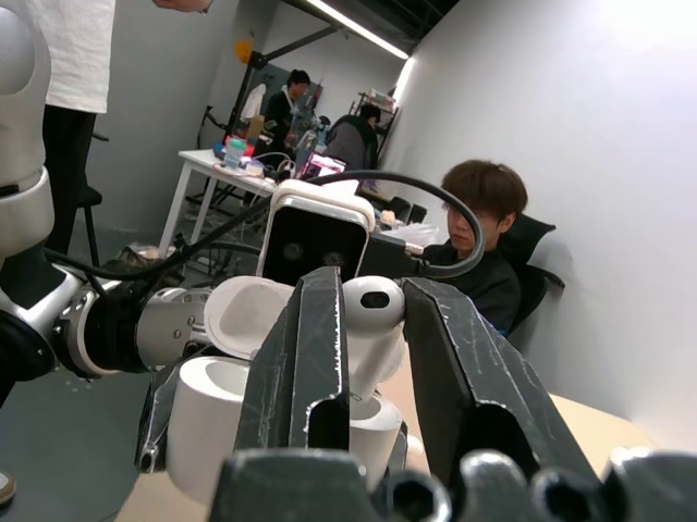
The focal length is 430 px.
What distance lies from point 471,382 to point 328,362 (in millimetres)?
21

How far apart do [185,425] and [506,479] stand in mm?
83

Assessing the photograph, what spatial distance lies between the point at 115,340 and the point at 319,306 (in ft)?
0.801

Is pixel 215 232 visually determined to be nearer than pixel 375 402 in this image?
No

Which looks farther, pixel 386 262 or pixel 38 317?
pixel 38 317

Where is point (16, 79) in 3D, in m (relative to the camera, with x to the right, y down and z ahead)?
(-0.164, -0.091, 0.214)

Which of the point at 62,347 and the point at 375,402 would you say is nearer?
the point at 375,402

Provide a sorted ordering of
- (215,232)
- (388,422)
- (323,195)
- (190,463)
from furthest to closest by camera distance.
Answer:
1. (215,232)
2. (323,195)
3. (388,422)
4. (190,463)

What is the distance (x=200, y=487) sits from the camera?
0.104 meters

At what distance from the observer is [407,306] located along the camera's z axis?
96mm

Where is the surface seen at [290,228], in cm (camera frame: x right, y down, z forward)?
(-2.1, -1.2, 17.7)

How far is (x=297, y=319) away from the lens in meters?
0.075

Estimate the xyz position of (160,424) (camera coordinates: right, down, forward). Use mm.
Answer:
(-49, 45, 115)

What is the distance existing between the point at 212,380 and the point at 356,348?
0.051 m

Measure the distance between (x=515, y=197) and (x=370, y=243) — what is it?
961mm

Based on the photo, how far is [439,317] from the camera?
0.076 metres

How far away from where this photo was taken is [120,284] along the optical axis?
28.4 centimetres

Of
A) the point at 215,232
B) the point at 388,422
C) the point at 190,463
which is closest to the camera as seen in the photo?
the point at 190,463

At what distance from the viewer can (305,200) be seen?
17.9 centimetres

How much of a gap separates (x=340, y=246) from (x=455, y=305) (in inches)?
4.12

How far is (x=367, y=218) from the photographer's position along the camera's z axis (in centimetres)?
18.4

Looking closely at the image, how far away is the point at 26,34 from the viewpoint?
0.218 metres

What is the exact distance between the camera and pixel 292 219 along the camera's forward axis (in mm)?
176
